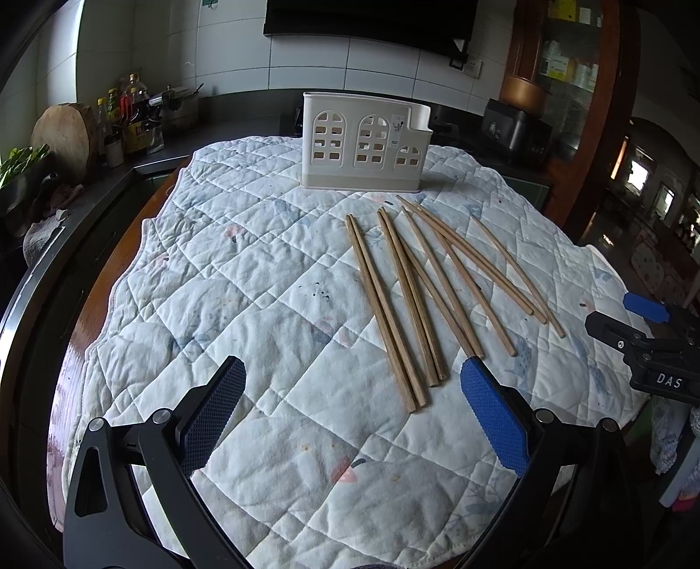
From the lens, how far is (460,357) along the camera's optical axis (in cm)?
20.4

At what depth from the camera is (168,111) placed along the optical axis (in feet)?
2.088

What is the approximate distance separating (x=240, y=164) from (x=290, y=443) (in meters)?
0.487

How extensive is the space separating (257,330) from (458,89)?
1.444m

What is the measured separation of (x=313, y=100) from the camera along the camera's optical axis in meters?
0.298

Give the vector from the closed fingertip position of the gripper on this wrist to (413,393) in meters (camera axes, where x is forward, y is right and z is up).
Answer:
(0.047, 0.043, -0.044)

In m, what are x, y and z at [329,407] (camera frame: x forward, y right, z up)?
(0.166, -0.016, -0.083)

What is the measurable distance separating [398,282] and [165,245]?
10.91 inches

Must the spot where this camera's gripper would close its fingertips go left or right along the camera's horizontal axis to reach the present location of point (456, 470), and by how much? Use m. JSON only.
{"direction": "right", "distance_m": 0.068}

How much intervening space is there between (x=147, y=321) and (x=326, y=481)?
0.202m

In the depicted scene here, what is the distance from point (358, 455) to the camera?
0.473ft

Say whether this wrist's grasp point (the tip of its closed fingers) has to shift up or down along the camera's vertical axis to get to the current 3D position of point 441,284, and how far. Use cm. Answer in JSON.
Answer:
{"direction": "up", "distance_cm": 3.3}

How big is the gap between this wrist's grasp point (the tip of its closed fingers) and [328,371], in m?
0.065

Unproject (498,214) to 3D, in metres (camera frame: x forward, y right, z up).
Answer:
(0.419, 0.258, 0.122)

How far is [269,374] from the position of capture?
0.587 feet

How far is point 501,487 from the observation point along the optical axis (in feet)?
0.410

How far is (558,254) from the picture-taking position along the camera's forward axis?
358 millimetres

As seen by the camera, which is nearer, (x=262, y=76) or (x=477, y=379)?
(x=477, y=379)

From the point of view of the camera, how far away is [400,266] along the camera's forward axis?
270 mm

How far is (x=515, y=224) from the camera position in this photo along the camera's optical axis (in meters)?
0.402

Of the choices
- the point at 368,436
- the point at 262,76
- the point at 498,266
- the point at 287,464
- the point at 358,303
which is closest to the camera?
the point at 287,464

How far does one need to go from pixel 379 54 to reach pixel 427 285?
1.181 metres

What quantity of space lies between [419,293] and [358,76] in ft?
3.777

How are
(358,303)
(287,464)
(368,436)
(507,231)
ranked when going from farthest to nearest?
(507,231)
(358,303)
(368,436)
(287,464)

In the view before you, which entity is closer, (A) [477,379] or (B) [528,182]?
(A) [477,379]

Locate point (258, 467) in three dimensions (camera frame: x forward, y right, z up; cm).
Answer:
(12.9, -5.8, -11.2)
